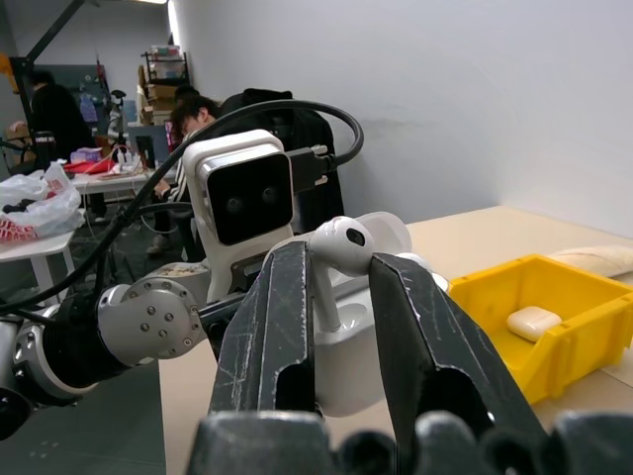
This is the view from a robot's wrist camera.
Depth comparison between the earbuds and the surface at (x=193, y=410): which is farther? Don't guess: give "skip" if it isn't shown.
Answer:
the surface at (x=193, y=410)
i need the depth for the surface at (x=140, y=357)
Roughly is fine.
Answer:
26 cm
